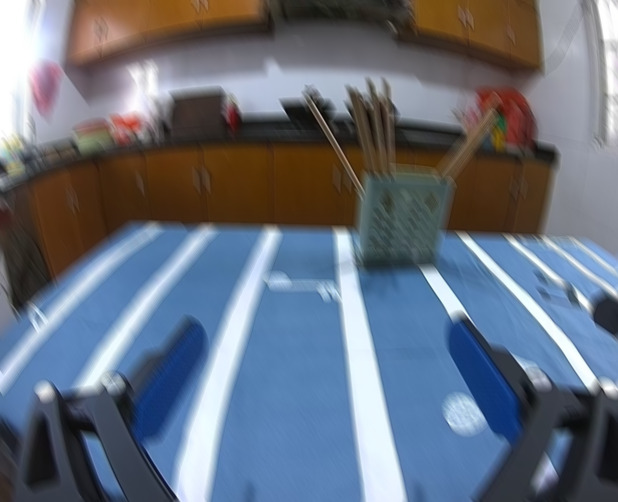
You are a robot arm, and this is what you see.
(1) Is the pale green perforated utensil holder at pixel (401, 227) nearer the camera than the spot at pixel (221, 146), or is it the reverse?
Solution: pale green perforated utensil holder at pixel (401, 227)
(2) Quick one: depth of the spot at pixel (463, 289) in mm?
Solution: 375
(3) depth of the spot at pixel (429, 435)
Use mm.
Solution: 180
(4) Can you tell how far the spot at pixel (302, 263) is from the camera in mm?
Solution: 446
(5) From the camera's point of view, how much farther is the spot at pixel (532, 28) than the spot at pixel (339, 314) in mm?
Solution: 843
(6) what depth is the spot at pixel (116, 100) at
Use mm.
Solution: 1719
